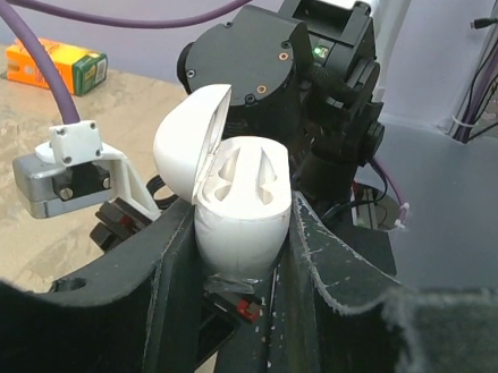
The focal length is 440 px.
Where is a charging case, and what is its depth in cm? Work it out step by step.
Pixel: (233, 179)
Endpoints: (189, 96), (274, 261)
Span in pixels = √((274 - 189)² + (261 - 96)²) = 186 px
Physical span ≈ 5.2 cm
Depth = focal length · physical span / span in pixels = 440 · 5.2 / 186 = 12.3 cm
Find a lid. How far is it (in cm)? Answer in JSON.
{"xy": [187, 140], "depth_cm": 10.8}
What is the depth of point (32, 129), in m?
0.556
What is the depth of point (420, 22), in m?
0.718
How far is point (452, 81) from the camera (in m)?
0.756
